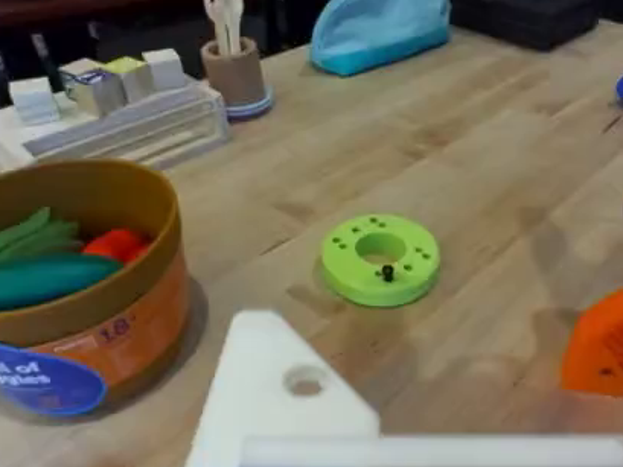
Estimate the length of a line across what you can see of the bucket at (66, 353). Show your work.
True size ≈ 15.2 cm
Edges: (26, 169), (61, 413)
Apparent size = √((61 - 26)² + (413 - 169)²) = 246 px
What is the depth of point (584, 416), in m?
0.328
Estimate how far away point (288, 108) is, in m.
0.630
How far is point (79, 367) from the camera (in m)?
0.287
